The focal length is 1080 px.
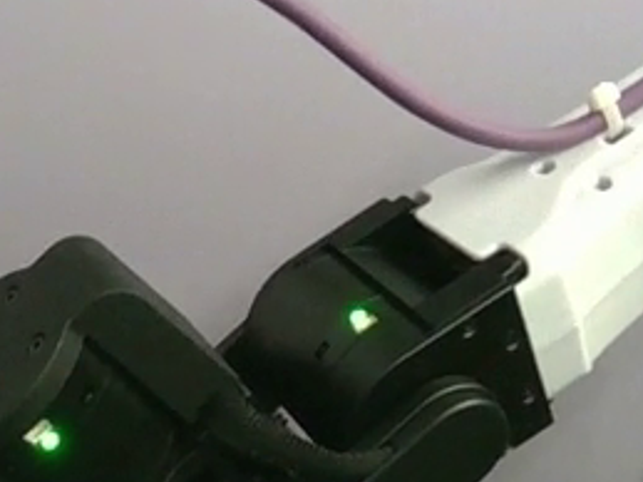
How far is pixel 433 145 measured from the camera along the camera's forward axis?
30.13 inches

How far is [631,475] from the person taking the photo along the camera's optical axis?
0.798 m

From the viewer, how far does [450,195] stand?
1.109 ft

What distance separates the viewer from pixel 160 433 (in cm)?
27.8

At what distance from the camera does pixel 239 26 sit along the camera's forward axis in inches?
30.32

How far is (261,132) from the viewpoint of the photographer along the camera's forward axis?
30.89 inches

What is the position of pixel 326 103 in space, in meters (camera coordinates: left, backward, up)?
(0.001, -0.773, 0.094)

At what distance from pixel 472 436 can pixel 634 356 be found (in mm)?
510

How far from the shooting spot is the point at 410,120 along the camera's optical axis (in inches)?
30.12

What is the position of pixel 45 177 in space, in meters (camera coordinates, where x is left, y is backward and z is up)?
(0.214, -0.822, 0.049)

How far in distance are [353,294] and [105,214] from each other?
1.760 ft

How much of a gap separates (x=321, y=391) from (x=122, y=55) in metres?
0.539

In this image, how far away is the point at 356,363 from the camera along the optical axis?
29.6 cm

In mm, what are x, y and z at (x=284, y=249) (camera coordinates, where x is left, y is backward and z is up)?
(30, -801, -7)

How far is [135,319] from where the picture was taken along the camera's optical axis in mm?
261
